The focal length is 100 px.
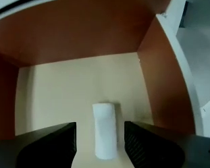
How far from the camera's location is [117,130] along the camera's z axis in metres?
0.179

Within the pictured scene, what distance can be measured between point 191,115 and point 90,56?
7.80 inches

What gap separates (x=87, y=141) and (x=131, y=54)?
19.9cm

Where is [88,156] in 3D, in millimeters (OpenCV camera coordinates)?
(-30, 138, 171)

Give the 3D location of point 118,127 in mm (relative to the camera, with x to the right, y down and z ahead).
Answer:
(25, 80, 180)

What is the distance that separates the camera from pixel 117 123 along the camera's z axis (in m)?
0.182

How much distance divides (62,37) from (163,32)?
5.77 inches

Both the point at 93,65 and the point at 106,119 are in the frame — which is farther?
the point at 93,65

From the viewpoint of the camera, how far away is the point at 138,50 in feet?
0.670

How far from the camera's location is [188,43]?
1.456 feet

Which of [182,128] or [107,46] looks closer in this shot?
[182,128]

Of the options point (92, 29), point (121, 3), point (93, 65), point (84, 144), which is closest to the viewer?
point (121, 3)

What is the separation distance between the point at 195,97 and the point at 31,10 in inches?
8.22

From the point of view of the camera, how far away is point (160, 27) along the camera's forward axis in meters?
0.114

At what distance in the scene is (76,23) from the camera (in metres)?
0.121

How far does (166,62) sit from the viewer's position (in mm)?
120

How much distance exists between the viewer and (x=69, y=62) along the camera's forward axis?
0.697 ft
